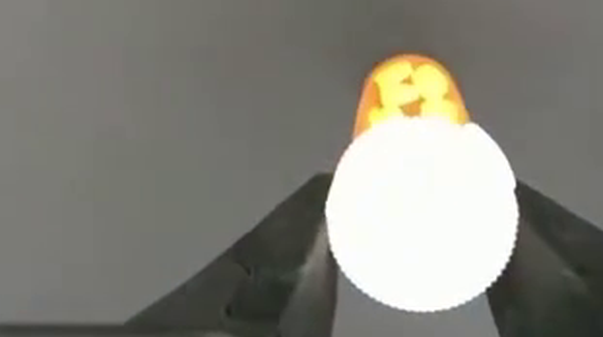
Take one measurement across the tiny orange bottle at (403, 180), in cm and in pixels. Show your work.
True size ≈ 2.5 cm
Edges: (341, 159), (517, 219)
Size in pixels = √((517 - 341)² + (219 - 159)²) = 186 px
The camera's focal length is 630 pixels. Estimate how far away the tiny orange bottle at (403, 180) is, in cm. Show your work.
Distance = focal length · true size / size in pixels = 630 · 2.5 / 186 = 8.5 cm
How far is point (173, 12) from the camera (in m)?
0.16
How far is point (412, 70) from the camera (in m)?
0.13
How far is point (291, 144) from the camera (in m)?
0.16
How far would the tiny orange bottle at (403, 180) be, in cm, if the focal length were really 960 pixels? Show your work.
Distance = focal length · true size / size in pixels = 960 · 2.5 / 186 = 12.9 cm
